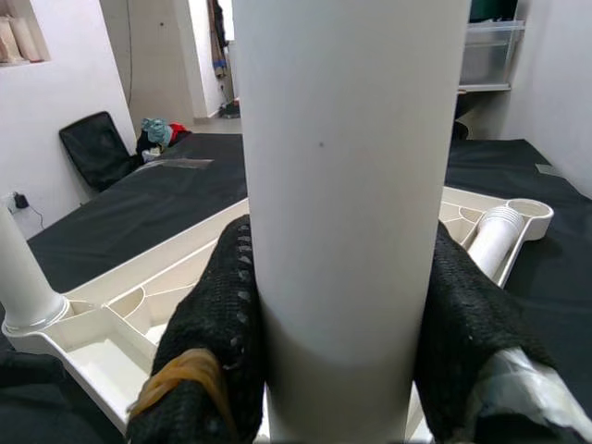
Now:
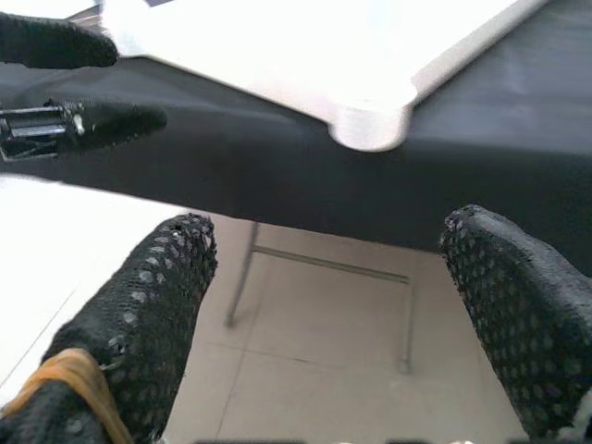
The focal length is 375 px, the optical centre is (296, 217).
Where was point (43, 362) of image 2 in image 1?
on the gripper
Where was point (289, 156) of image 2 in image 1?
out of view
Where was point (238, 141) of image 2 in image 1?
out of view
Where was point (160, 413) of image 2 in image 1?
on the gripper
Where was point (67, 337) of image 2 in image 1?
on the gripper
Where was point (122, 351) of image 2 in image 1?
on the gripper
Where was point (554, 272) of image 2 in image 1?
on the gripper
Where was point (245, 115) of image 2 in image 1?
out of view
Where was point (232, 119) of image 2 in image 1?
out of view
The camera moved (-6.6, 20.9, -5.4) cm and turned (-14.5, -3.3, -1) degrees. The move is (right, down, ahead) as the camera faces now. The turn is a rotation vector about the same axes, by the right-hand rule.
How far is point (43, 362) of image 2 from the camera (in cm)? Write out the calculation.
Same point in image 1: it moves with the camera, so can't triangulate
Estimated depth ~ 5.7 cm
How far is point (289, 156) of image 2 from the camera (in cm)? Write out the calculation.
Same point in image 1: out of view, so can't triangulate
Estimated depth ~ 29.7 cm
